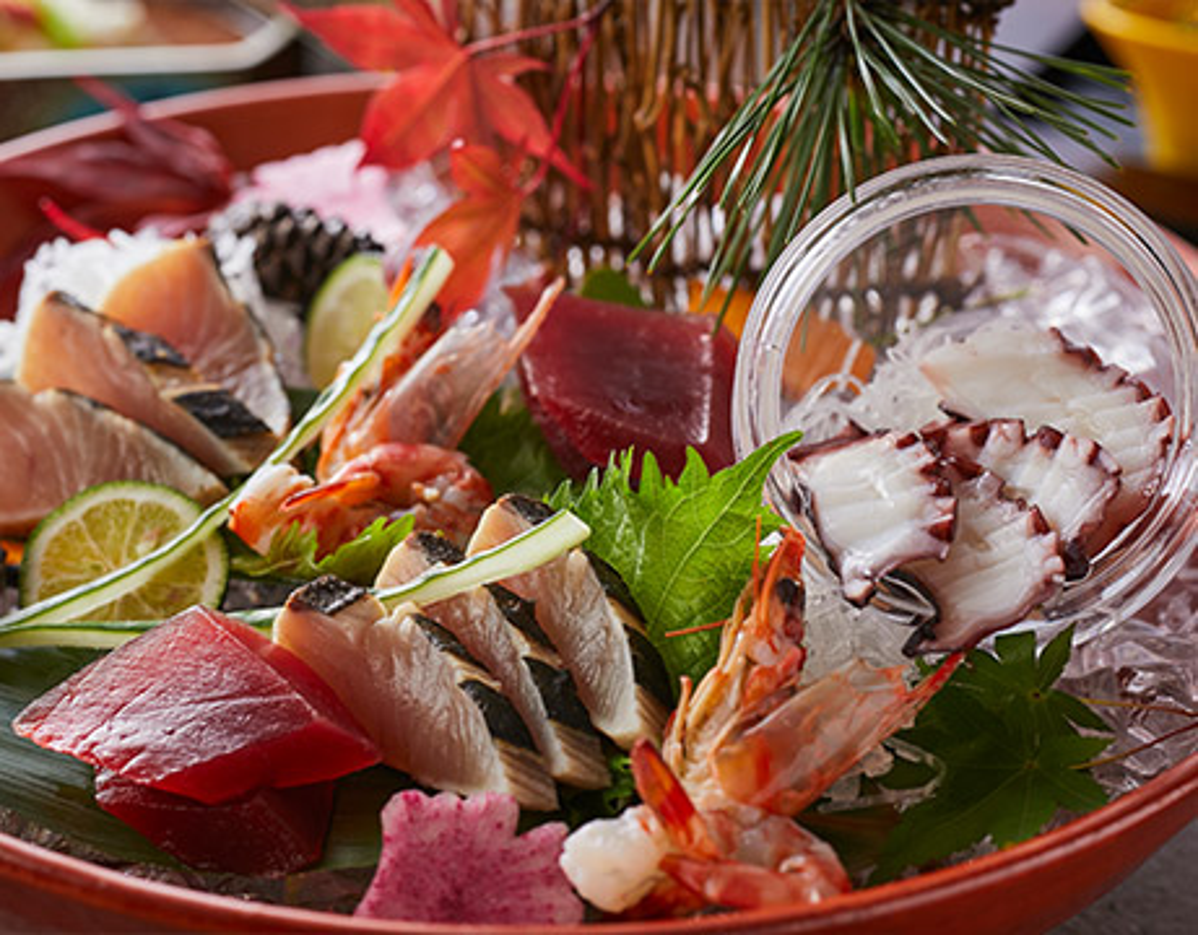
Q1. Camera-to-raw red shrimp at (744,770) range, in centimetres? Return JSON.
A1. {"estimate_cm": 41.3}

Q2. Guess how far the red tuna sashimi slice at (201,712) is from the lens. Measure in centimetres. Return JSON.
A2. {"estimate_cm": 44.0}

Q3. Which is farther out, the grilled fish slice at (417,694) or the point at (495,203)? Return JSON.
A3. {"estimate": "point at (495,203)"}

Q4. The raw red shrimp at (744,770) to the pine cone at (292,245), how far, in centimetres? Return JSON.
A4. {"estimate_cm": 29.4}

